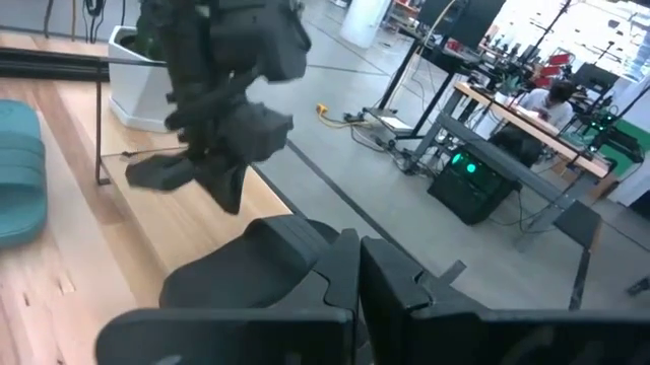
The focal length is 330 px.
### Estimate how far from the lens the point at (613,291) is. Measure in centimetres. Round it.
About 292cm.

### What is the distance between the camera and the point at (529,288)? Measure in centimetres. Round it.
About 240cm.

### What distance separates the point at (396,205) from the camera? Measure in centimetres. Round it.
About 254cm.

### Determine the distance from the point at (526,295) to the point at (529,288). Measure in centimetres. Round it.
About 12cm.

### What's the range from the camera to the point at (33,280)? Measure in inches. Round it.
About 13in.

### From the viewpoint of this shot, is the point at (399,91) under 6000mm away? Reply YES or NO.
YES.

